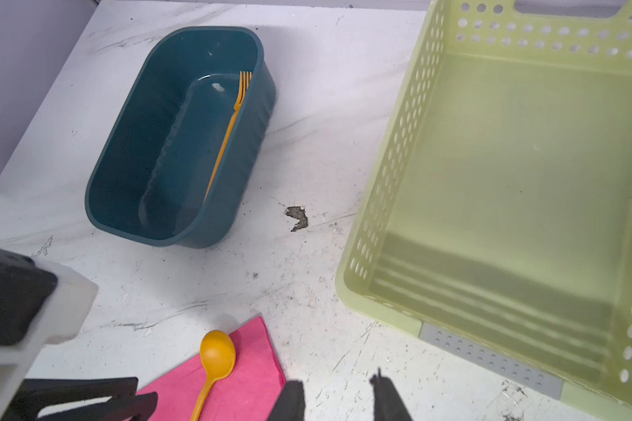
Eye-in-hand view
Input: Would turning the camera to the left make the pale green perforated basket at pixel (545, 241) drift toward the edge of the frame? Answer in JSON.
Output: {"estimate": "yes"}
Input: Which way, right or left, should the blue tub at pixel (148, 205) be pushed, as seen from the camera, to bring it to the middle of the picture? Answer in JSON.
Output: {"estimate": "right"}
Input: If a grasp were aimed at the exact centre of this view, on which side of the pale green perforated basket at pixel (545, 241) would the gripper close, left or right? Answer in JSON.
Output: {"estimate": "left"}
Input: If only the left half of the picture were kept, would the blue tub at pixel (148, 205) be cropped out? Answer in JSON.
Output: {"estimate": "no"}
